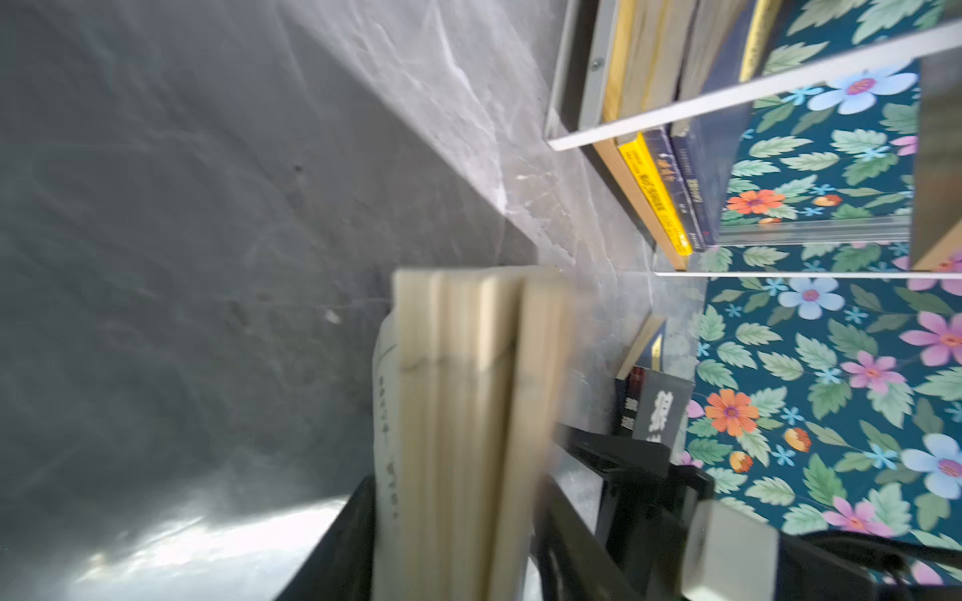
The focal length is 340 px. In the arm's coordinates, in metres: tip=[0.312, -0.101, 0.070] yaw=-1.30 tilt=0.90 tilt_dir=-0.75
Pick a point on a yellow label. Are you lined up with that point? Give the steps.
Yellow label: at (636, 155)
Spot straight below the gripper: (458, 499)
Gap right in the picture ≈ 0.171 m
Gap up in the picture ≈ 0.135 m
Picture right, in the arm's axes = (cos(yaw), sin(yaw)) = (cos(-1.30), sin(-1.30)) = (0.267, -0.964)
Picture up, in the arm's axes = (-sin(yaw), cos(yaw)) = (0.964, 0.267)
Move = gap right * picture right + gap up * picture up = 0.171 * (0.267, -0.964) + 0.135 * (0.964, 0.267) = (0.176, -0.129) m
Target = tip + move = (0.312, -0.101) + (0.176, -0.129) = (0.488, -0.230) m
Length of the move = sqrt(0.176^2 + (-0.129)^2) = 0.218 m
Lined up (within 0.02 m)? 0.218 >= 0.02, so no
